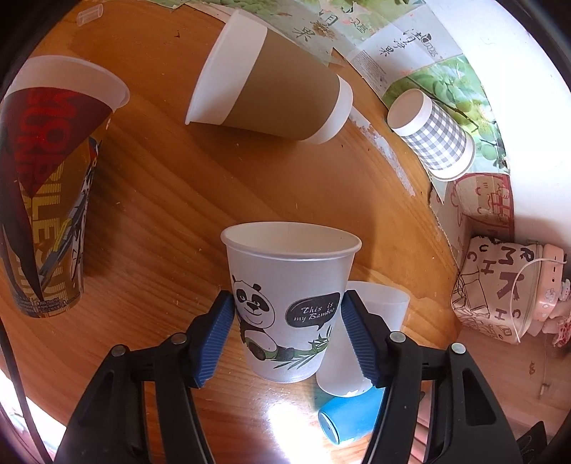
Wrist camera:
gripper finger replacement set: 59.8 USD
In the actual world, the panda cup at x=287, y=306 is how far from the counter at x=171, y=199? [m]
0.092
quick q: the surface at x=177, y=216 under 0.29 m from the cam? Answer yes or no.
Yes
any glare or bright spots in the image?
Yes, there's a bright reflection on the brown surface near the bottom.
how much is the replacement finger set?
It's 59.8 USD.
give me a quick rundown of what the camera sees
A black gripper is closed around a white cup with a cartoon panda on it. Around it are other cups, including a brown one with a white rim, a dark red one at the left edge, a small checkered one and a blue one. Some printed paper or packaging with green leaf patterns is at the top right.
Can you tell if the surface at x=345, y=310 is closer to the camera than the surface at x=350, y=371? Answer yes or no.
Yes
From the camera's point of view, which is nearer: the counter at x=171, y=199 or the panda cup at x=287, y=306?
panda cup
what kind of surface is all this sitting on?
A brown wood-look surface, probably a tabletop.
